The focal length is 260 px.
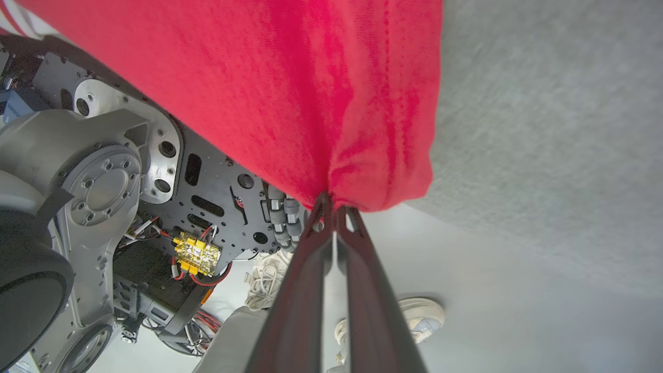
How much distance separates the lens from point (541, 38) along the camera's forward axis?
0.09 m

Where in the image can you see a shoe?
(420,315)

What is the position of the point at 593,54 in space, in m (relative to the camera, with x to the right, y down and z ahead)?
(0.092, -0.045, 0.084)

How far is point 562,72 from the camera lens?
0.09 metres

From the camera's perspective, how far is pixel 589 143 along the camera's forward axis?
0.339 feet

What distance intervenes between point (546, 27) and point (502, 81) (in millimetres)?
21

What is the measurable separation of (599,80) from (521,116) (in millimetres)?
26

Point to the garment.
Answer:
[311, 94]

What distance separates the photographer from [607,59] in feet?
0.27

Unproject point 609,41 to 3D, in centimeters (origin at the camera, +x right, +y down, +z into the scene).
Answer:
(9.4, -4.8, 8.0)

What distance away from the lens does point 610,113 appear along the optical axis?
0.306 feet

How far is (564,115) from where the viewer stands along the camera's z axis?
0.329ft

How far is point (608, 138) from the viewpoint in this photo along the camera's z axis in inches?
3.89

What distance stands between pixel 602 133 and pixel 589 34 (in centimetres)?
4.3

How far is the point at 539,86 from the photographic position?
97mm
